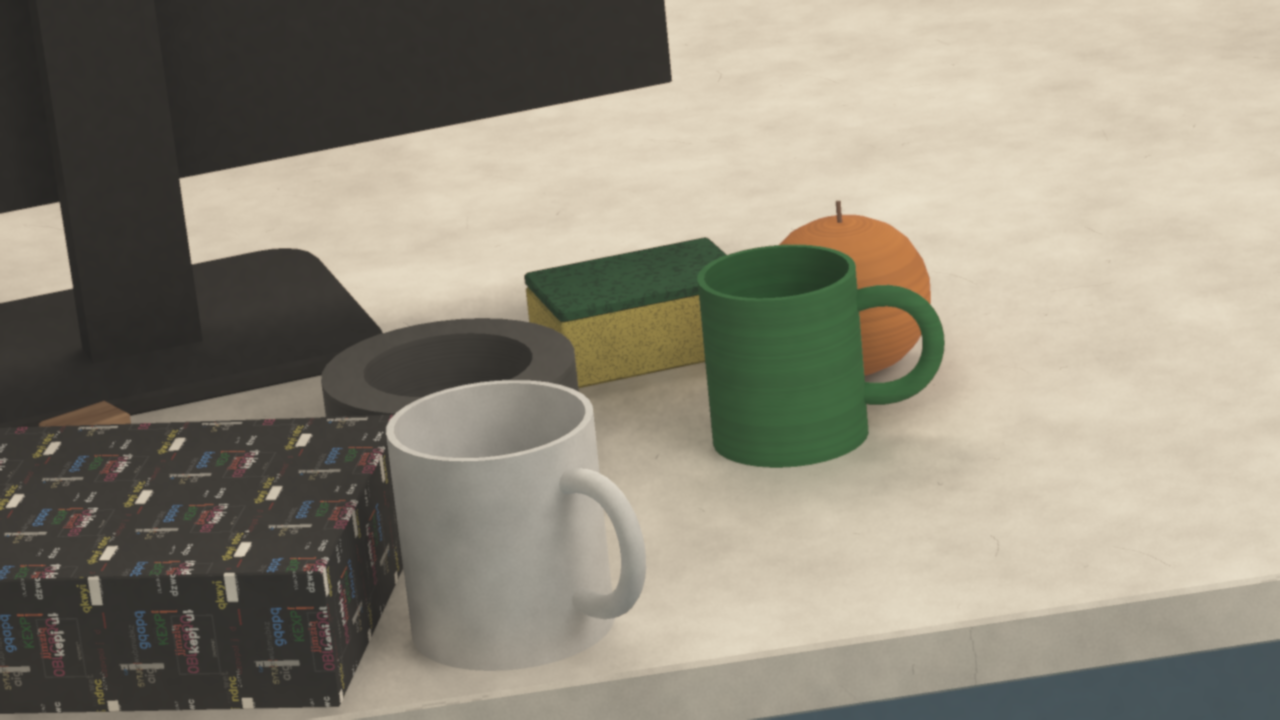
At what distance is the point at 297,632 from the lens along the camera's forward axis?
1528mm

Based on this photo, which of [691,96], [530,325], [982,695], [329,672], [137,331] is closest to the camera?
[329,672]

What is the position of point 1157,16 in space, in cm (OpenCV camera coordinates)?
(30.3, -20.1, 229.3)

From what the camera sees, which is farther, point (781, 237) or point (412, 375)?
point (781, 237)

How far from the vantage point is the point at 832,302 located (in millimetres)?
1700

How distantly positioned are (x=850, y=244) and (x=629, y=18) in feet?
0.781

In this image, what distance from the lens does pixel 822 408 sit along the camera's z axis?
1713 millimetres

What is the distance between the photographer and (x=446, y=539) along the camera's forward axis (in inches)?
60.63

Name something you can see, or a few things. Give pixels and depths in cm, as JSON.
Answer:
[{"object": "sponge", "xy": [626, 309], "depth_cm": 182.3}]

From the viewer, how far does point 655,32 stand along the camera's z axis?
1965 mm

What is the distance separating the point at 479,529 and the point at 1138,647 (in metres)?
0.271

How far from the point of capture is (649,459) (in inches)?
68.60

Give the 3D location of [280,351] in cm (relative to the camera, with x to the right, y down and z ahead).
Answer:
(-17.3, -0.4, 188.4)

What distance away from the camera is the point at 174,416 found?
1845 mm

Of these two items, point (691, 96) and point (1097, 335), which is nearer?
point (1097, 335)

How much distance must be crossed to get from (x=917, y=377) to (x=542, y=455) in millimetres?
259

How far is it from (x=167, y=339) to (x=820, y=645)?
0.477 meters

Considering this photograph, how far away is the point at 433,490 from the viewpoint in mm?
1534
